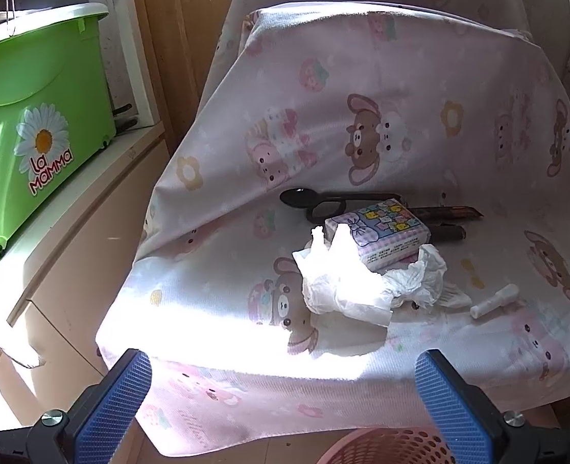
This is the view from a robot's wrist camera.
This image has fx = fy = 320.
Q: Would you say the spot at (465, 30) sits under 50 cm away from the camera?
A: yep
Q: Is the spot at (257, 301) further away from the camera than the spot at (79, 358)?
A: nope
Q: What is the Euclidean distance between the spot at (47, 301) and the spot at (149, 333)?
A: 22.0 cm
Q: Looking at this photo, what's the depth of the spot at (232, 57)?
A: 36.4 cm
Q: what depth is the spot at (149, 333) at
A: 21.4 cm
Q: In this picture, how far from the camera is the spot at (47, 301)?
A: 30.9 cm
